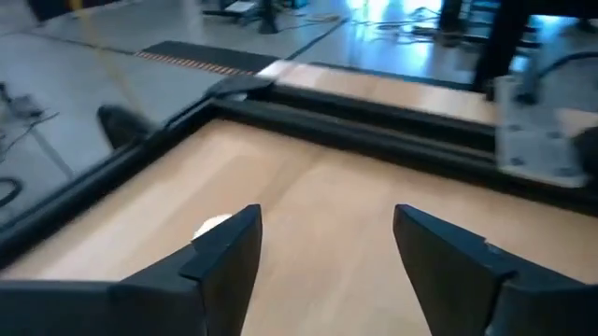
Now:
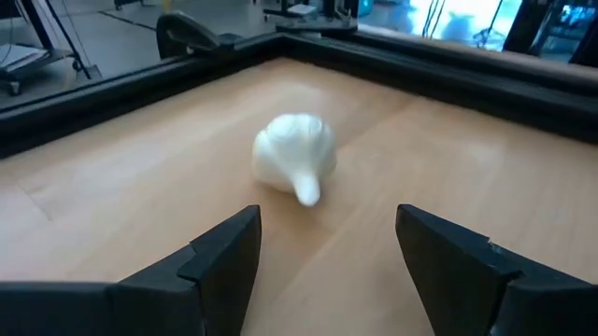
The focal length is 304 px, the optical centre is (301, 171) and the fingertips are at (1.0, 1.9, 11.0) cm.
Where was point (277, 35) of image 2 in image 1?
[206, 102]
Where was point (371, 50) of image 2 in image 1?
[290, 111]
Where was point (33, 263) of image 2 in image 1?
out of view
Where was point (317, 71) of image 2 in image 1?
[246, 131]
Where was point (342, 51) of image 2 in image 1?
[264, 118]
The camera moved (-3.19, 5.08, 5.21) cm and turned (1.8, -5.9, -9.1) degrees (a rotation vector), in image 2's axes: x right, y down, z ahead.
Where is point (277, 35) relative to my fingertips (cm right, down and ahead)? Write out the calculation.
Same point in image 1: (206, 102)
Lens distortion: small
With the camera's turn undone = (206, 102) rotated by (-1.8, 5.9, 9.1) degrees = (251, 102)
Shift in y = 102 − 35 = 67 px
Pixels from centre = 102 − 171 = -69 px
Depth = (focal length × move down − pixels from centre × move ahead) ÷ shift = (304 × 5.08 − (-69) × 5.21) ÷ 67 = (1544.32 − (-359.49)) ÷ 67 = 1903.81 ÷ 67 = 28.4 cm
Right of the camera = (x − centre x) × depth ÷ focal length = (277 − 301) × 28.4 ÷ 304 = -2.2 cm
Down from the camera = (y − centre y) × depth ÷ focal length = (35 − 171) × 28.4 ÷ 304 = -12.7 cm
Offset = (right, down, depth) − fingertips = (-2.2, -12.7, 28.4) − (1.0, 1.9, 11.0) = (-3.2, -14.6, 17.4) cm
Between the fingers? no
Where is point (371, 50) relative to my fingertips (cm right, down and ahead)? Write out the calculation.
Same point in image 1: (290, 111)
Lens distortion: small
With the camera's turn undone = (290, 111) rotated by (-1.8, 5.9, 9.1) degrees = (330, 122)
Shift in y = 122 − 50 = 72 px
Pixels from centre = 122 − 171 = -49 px
Depth = (focal length × move down − pixels from centre × move ahead) ÷ shift = (304 × 5.08 − (-49) × 5.21) ÷ 72 = (1544.32 − (-255.29)) ÷ 72 = 1799.61 ÷ 72 = 25.0 cm
Right of the camera = (x − centre x) × depth ÷ focal length = (371 − 301) × 25.0 ÷ 304 = 5.8 cm
Down from the camera = (y − centre y) × depth ÷ focal length = (50 − 171) × 25.0 ÷ 304 = -10.0 cm
Offset = (right, down, depth) − fingertips = (5.8, -10.0, 25.0) − (1.0, 1.9, 11.0) = (4.8, -11.9, 14.0) cm
Between the fingers? no
